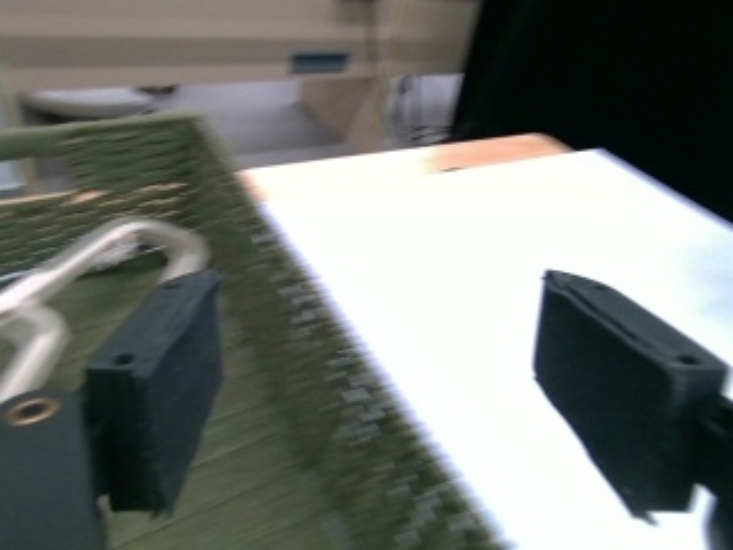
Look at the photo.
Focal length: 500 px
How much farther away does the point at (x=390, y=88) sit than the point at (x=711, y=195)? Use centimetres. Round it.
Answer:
approx. 70 cm
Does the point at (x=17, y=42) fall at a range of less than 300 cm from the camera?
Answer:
yes
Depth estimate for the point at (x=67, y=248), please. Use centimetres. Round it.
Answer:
approx. 34 cm
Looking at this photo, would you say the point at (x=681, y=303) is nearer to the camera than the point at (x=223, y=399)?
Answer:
no
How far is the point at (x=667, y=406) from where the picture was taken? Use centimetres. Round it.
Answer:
approx. 7 cm
